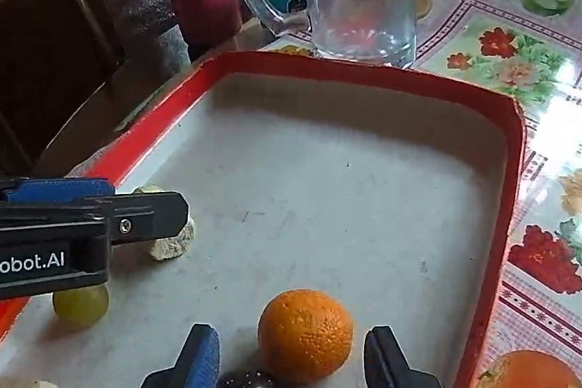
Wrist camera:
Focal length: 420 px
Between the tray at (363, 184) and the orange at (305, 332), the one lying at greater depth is the tray.
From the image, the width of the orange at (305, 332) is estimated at 0.034 m.
